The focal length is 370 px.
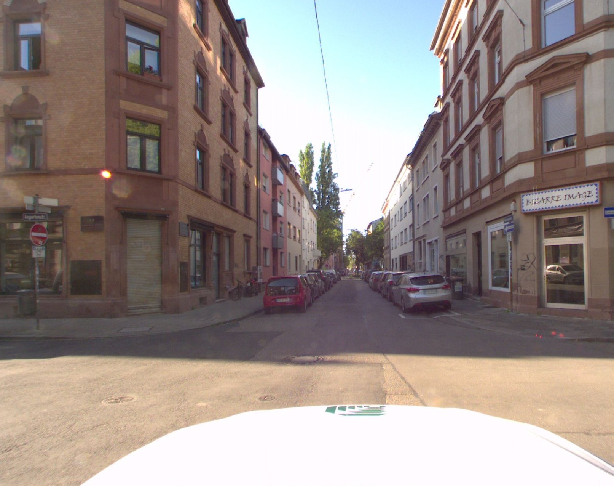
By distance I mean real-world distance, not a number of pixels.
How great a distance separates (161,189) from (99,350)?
7047 mm

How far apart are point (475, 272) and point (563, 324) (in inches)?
292

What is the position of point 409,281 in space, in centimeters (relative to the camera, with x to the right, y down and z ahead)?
(387, 141, 1335)

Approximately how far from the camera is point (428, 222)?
25.9m

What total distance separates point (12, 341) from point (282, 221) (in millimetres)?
25420

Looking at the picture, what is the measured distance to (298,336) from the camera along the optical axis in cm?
856

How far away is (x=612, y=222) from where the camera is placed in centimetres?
904

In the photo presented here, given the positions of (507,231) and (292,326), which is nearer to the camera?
(292,326)

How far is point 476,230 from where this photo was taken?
1582 cm

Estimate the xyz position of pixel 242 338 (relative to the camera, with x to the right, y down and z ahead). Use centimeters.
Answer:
(-144, 220, 870)

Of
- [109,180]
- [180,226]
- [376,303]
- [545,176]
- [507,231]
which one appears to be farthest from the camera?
[376,303]

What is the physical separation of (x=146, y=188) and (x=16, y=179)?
4086mm

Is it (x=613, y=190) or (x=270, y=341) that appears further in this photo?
(x=613, y=190)

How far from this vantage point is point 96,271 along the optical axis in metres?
12.8

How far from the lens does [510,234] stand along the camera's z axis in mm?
11637

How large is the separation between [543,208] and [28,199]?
16.6 m

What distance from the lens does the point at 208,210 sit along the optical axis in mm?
17154

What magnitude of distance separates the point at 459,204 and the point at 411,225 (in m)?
16.1

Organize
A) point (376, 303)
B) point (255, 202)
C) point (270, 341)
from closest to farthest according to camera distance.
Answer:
point (270, 341), point (376, 303), point (255, 202)

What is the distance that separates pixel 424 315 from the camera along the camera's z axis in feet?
40.8

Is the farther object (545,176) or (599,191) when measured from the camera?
(545,176)

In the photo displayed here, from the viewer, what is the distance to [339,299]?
19721 mm

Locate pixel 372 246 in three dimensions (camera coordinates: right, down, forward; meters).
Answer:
(12.76, 0.75, 68.62)
